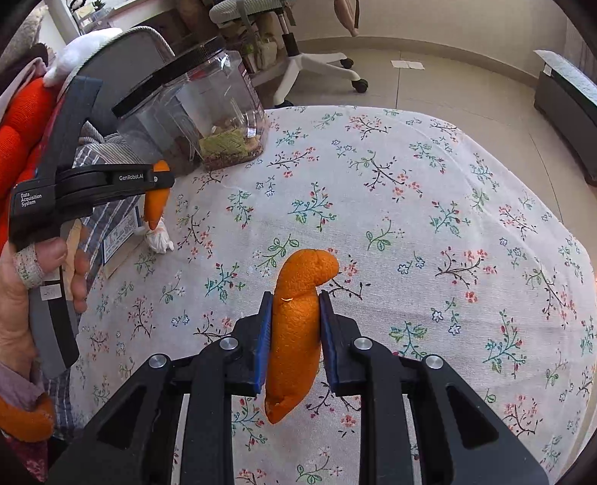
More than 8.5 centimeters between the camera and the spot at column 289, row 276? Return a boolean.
true
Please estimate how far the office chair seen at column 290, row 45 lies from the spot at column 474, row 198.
96.8 centimeters
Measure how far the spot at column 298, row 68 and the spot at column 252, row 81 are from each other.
23.5 centimeters
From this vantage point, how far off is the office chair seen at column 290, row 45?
72.6 centimeters
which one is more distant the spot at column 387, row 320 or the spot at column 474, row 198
the spot at column 474, row 198
